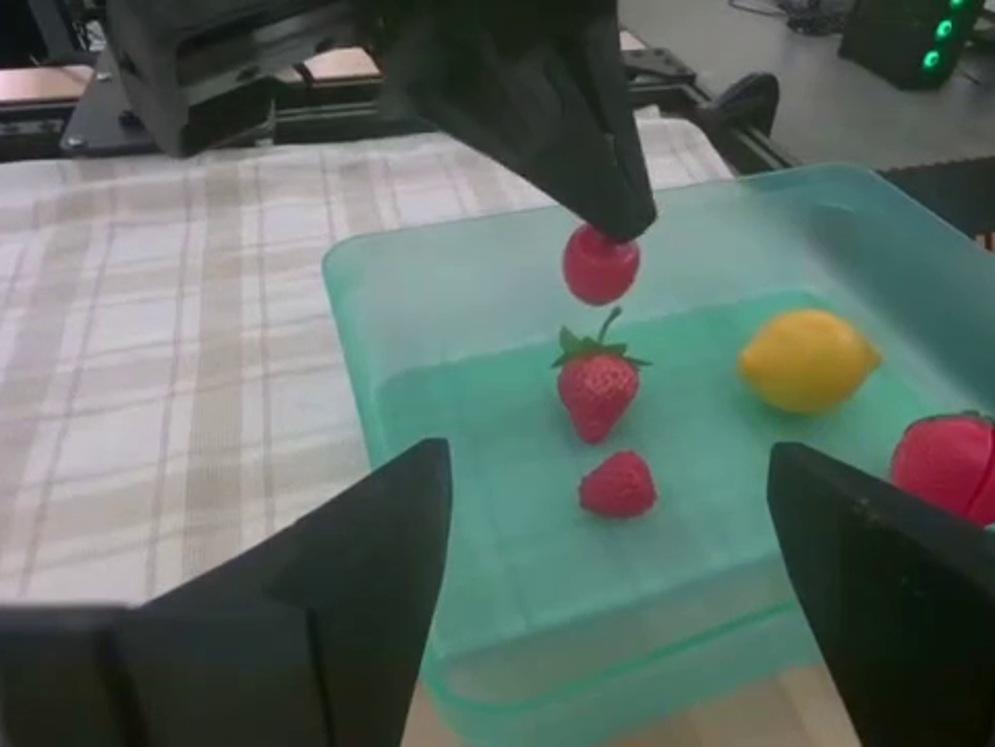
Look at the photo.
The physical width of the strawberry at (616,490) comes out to 2.6 cm.
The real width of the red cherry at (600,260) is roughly 2.2 cm.
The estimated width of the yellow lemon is 4.3 cm.
